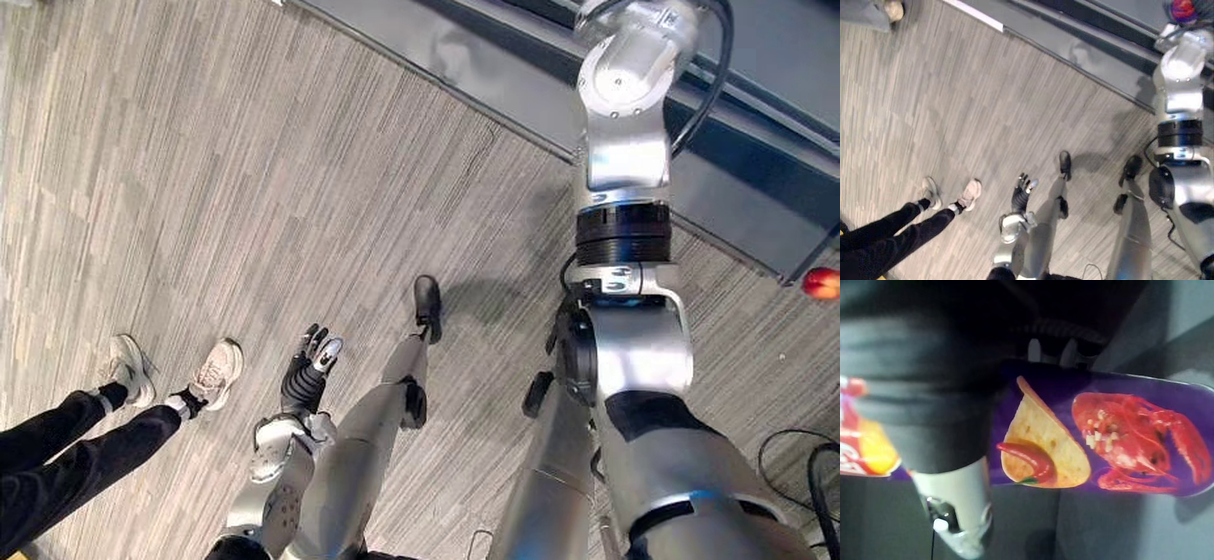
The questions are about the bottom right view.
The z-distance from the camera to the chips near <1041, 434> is 7 centimeters.
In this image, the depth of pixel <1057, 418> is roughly 7 centimeters.
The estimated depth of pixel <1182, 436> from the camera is 8 centimeters.
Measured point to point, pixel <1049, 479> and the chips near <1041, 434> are 2 centimeters apart.
